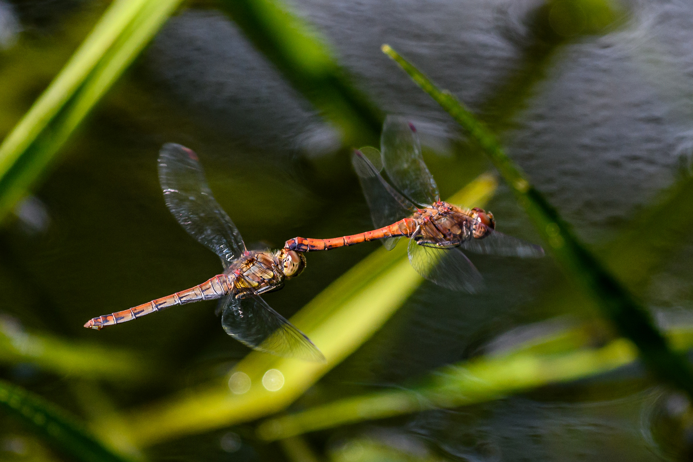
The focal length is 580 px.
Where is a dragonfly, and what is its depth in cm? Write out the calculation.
Pixel: (421, 215)
Opposite edges: (353, 163), (537, 257)
Span in pixels = sqrt((537 - 353)^2 + (257 - 163)^2) = 207 px
Actual span ≈ 3.5 cm
Depth = focal length * actual span / span in pixels = 580 * 3.5 / 207 = 9.8 cm
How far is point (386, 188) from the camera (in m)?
0.101
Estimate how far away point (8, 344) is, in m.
0.129
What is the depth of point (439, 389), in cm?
12.5
